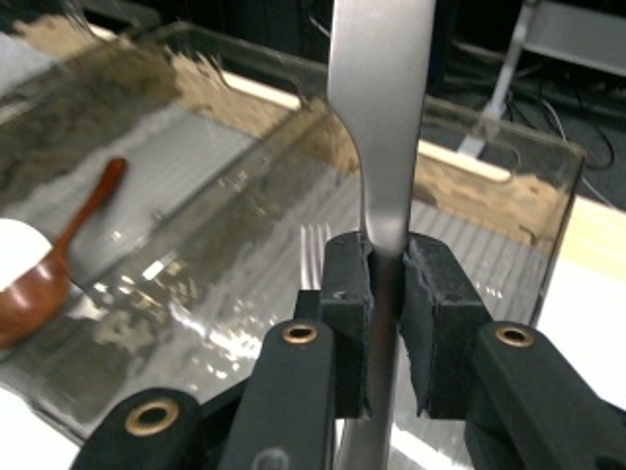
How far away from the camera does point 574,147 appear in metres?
0.247

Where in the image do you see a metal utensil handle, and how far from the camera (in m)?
(380, 126), 0.088 m

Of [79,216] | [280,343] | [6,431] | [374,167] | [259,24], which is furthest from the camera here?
[259,24]

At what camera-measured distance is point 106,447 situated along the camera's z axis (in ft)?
0.170

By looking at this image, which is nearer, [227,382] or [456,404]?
[456,404]

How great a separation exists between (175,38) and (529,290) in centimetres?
33.0

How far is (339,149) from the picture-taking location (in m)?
0.311

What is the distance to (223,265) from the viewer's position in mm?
243

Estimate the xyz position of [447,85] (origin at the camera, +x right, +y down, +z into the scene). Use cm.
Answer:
(52.0, -58.0, 161.3)

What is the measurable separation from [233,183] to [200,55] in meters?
0.185

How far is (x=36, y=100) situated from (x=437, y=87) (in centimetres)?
131.0

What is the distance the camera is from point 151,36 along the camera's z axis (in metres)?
0.353

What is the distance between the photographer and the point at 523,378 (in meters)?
0.057

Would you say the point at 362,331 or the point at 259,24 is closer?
the point at 362,331

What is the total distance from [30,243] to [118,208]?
0.197 ft

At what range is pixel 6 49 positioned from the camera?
41.7 centimetres

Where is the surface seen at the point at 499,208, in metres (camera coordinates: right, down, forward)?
(0.134, -0.019, 0.297)

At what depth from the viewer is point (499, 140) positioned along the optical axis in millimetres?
267
